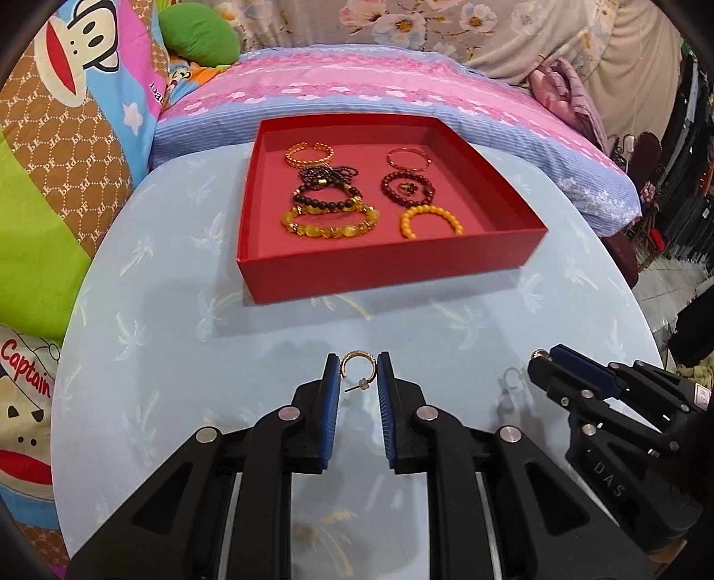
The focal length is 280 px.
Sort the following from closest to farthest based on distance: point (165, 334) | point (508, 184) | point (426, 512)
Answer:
point (426, 512) → point (165, 334) → point (508, 184)

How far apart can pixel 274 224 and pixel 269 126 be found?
0.519 ft

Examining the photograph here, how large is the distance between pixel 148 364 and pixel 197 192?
0.205 meters

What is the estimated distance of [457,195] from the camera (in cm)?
28.4

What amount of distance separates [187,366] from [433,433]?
0.165 metres

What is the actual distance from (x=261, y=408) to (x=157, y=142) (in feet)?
1.545

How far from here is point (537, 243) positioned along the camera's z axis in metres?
0.201

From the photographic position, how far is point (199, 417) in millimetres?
140

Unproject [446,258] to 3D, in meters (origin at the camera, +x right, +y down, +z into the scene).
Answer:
(0.064, -0.023, 0.191)

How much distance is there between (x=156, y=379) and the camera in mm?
149

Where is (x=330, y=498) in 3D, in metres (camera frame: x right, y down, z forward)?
(-0.015, 0.118, 0.123)

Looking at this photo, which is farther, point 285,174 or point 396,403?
point 285,174

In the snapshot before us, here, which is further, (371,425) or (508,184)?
(508,184)

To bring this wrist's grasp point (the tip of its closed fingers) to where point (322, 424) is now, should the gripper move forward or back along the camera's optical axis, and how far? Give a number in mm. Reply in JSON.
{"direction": "back", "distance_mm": 54}

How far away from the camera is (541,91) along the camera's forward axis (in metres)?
0.742

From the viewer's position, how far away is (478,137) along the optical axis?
0.405 metres

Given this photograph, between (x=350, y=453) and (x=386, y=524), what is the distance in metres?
0.051

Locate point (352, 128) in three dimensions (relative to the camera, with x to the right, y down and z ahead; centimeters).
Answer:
(-0.6, -21.2, 31.5)

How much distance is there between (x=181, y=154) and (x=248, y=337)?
393 mm

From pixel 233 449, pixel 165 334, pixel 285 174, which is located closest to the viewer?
pixel 233 449

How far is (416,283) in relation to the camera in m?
0.210

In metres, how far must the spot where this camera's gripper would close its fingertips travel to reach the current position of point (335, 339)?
0.052

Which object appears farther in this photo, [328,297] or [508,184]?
[508,184]

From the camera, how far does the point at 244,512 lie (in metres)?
0.040

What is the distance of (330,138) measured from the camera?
1.049ft

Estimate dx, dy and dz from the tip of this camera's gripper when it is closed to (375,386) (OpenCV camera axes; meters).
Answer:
(0.012, 0.026, 0.033)

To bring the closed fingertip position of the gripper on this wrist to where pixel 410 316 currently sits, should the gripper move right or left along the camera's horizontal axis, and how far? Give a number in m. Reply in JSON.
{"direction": "right", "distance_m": 0.038}
